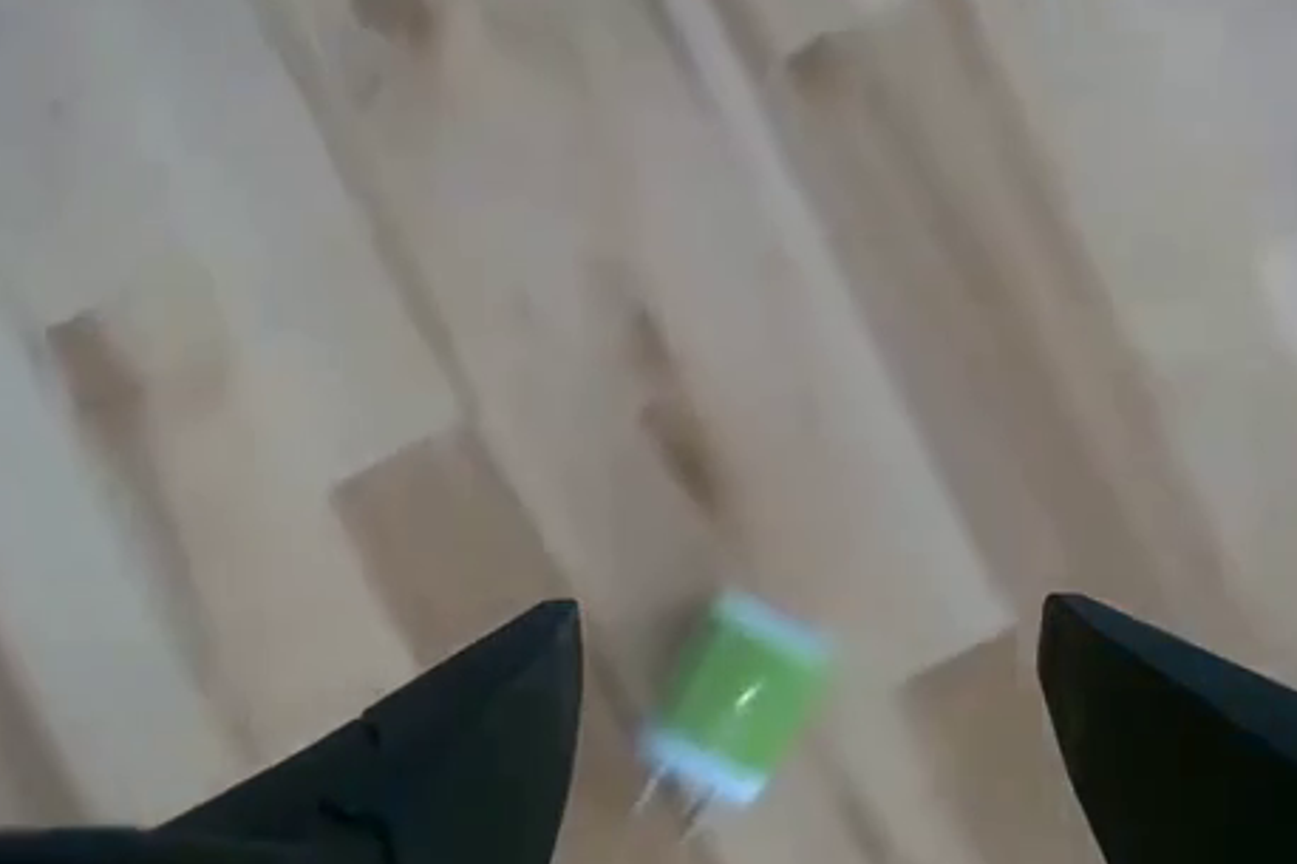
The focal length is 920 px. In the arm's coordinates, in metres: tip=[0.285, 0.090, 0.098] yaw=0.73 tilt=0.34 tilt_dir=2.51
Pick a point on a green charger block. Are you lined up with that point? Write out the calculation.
Green charger block: at (754, 669)
Where the gripper would land: (824, 544)
Offset right in the picture ≈ -0.015 m
Offset up in the picture ≈ -0.024 m
Picture right, in the arm's axes = (cos(yaw), sin(yaw)) = (cos(0.73), sin(0.73)) = (0.745, 0.667)
Picture up, in the arm's axes = (-sin(yaw), cos(yaw)) = (-0.667, 0.745)
Move = offset right × picture right + offset up × picture up = -0.015 × (0.745, 0.667) + (-0.024) × (-0.667, 0.745) = (0.005, -0.028) m
New position = tip + move = (0.285, 0.090) + (0.005, -0.028) = (0.290, 0.062) m
Length of the move = √(0.005² + (-0.028)²) = 0.028 m
Lined up (within 0.02 m)? 0.028 ≥ 0.02, so no
